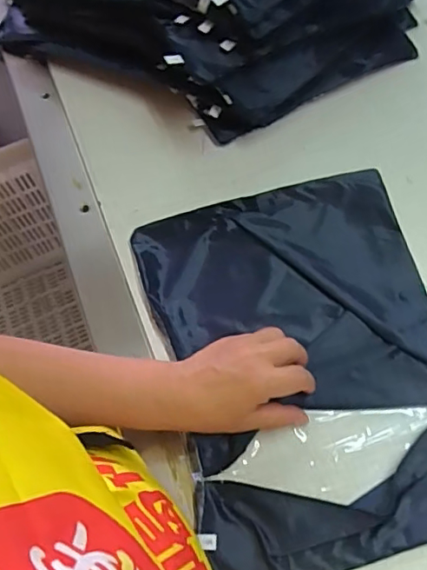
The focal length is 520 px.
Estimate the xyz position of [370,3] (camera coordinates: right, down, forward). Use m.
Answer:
(0.177, -0.317, 0.567)

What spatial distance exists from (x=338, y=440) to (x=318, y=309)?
11.8cm

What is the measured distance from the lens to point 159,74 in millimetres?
592

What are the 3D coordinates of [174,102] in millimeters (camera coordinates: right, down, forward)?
(-44, -215, 603)

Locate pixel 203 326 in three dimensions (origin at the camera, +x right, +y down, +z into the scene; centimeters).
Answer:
(-0.9, 3.8, 49.6)

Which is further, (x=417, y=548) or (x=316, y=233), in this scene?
(x=316, y=233)

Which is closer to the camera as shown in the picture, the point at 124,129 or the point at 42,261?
the point at 124,129

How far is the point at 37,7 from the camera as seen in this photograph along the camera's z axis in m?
0.650

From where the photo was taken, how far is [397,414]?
17.44 inches

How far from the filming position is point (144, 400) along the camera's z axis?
1.316ft

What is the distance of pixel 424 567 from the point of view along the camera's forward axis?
0.400 meters

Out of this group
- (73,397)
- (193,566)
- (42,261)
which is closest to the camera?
(193,566)

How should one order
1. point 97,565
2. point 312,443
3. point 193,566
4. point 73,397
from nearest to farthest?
point 97,565 → point 193,566 → point 73,397 → point 312,443

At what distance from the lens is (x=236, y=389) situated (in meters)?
0.404

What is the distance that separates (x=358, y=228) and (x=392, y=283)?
2.73 inches

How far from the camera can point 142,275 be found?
0.521 m

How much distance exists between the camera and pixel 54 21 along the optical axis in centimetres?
64.8

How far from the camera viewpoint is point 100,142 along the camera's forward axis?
0.648 m

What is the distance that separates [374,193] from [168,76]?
267 mm

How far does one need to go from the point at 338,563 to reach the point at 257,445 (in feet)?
0.346

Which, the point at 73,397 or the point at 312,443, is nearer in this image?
the point at 73,397

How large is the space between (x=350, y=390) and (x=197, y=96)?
13.95 inches

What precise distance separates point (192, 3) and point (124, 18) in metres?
0.107
